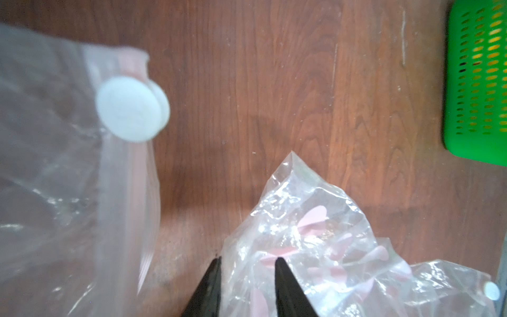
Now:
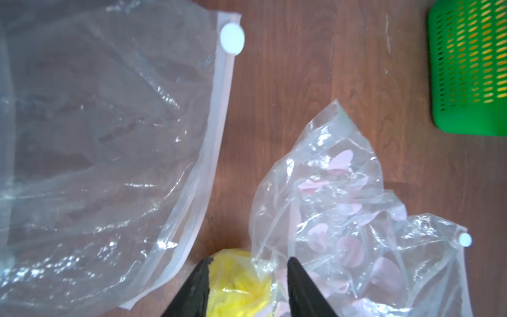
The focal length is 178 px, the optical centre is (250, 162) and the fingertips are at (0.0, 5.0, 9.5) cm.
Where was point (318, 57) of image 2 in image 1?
[316, 77]
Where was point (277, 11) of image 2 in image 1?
[257, 9]
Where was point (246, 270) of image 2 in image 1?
out of view
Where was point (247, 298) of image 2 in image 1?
out of view
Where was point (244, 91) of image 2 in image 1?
[208, 140]
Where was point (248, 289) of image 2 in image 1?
out of view
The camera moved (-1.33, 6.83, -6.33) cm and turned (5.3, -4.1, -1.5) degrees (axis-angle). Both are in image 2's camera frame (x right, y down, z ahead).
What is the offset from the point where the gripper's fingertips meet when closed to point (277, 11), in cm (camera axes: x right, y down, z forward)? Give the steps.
Match in image 1: (257, 9)
Lens distortion: small, but non-square pixels can throw off triangulation
Depth by eye ≈ 20.3 cm
Right of the camera ≈ 3.1 cm
Down from the camera ≈ -16.2 cm
From the fingertips = (right, down, depth) - fingertips = (3.1, -16.2, 20.3) - (0.0, 5.0, 9.5) = (3.1, -21.2, 10.8) cm
Between the fingers? no
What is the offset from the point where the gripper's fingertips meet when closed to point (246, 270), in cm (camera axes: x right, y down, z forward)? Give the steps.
Match in image 1: out of view, so can't triangulate
Depth by eye ≈ 15.6 cm
Right of the camera ≈ -0.3 cm
Down from the camera ≈ 8.8 cm
From the fingertips = (right, down, depth) - fingertips = (-0.3, 8.8, 15.6) - (0.0, 5.0, 9.5) = (-0.3, 3.8, 6.1) cm
Between the fingers? no
